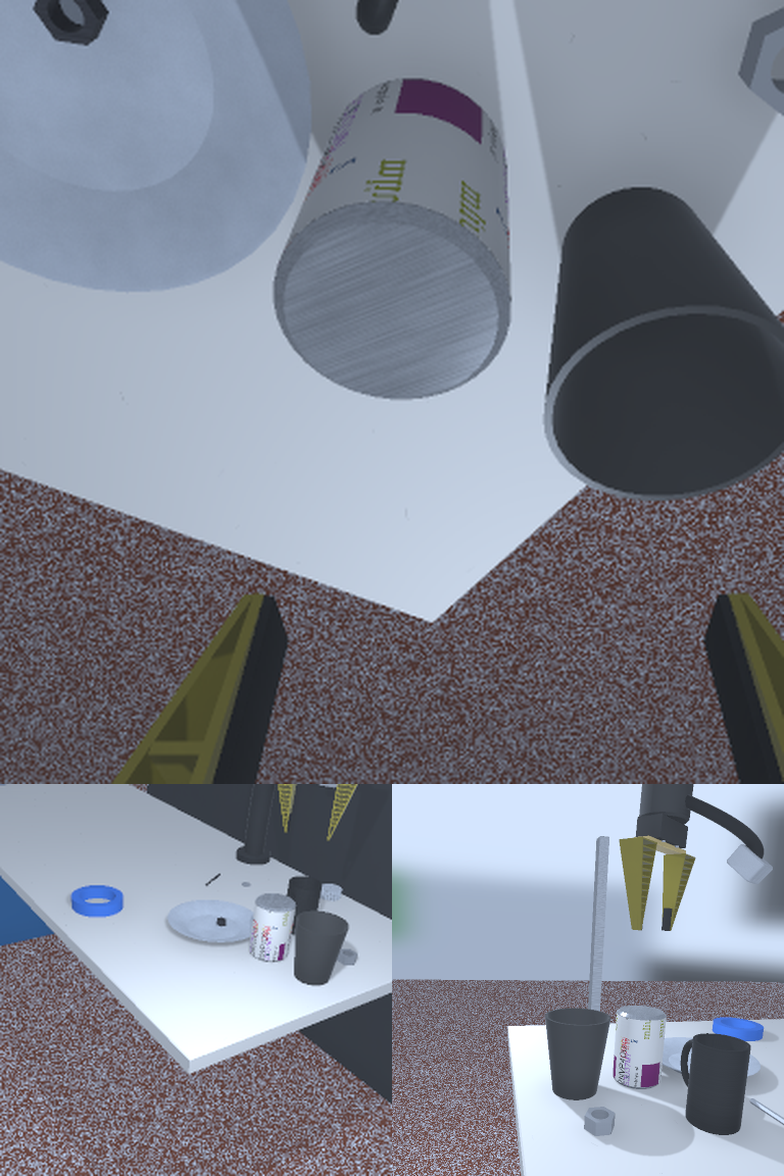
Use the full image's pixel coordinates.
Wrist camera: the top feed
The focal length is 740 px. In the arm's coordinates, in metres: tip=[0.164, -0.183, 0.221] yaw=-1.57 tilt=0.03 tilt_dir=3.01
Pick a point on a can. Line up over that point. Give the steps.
Can: at (402, 247)
Where the gripper would land: (493, 98)
Error right in the picture ≈ -0.027 m
Error up in the picture ≈ -0.003 m
Picture right, in the arm's axes = (cos(yaw), sin(yaw)) = (cos(-1.57), sin(-1.57)) = (0.001, -1.000)
Picture up, in the arm's axes = (-sin(yaw), cos(yaw)) = (1.000, 0.001)
Move = error right * picture right + error up * picture up = -0.027 * (0.001, -1.000) + (-0.003) * (1.000, 0.001) = (-0.003, 0.027) m
Goal = tip + move = (0.164, -0.183) + (-0.003, 0.027) = (0.161, -0.156) m
Distance to move = sqrt((-0.003)^2 + 0.027^2) = 0.027 m
Lined up to begin with (within 0.02 m)? 0.027 >= 0.02, so no
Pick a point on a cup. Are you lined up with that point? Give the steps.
Cup: at (668, 373)
Where the gripper would land: (493, 98)
Error right in the picture ≈ 0.075 m
Error up in the picture ≈ -0.102 m
Picture right, in the arm's axes = (cos(yaw), sin(yaw)) = (cos(-1.57), sin(-1.57)) = (0.001, -1.000)
Picture up, in the arm's axes = (-sin(yaw), cos(yaw)) = (1.000, 0.001)
Move = error right * picture right + error up * picture up = 0.075 * (0.001, -1.000) + (-0.102) * (1.000, 0.001) = (-0.102, -0.075) m
Goal = tip + move = (0.164, -0.183) + (-0.102, -0.075) = (0.062, -0.258) m
Distance to move = sqrt((-0.102)^2 + (-0.075)^2) = 0.127 m
Lined up (within 0.02 m)? 0.127 >= 0.02, so no
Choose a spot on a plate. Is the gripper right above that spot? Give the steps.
Plate: at (71, 127)
Where the gripper would land: (493, 98)
Error right in the picture ≈ -0.171 m
Error up in the picture ≈ -0.009 m
Picture right, in the arm's axes = (cos(yaw), sin(yaw)) = (cos(-1.57), sin(-1.57)) = (0.001, -1.000)
Picture up, in the arm's axes = (-sin(yaw), cos(yaw)) = (1.000, 0.001)
Move = error right * picture right + error up * picture up = -0.171 * (0.001, -1.000) + (-0.009) * (1.000, 0.001) = (-0.009, 0.171) m
Goal = tip + move = (0.164, -0.183) + (-0.009, 0.171) = (0.155, -0.012) m
Distance to move = sqrt((-0.009)^2 + 0.171^2) = 0.171 m
Lined up (within 0.02 m)? 0.171 >= 0.02, so no
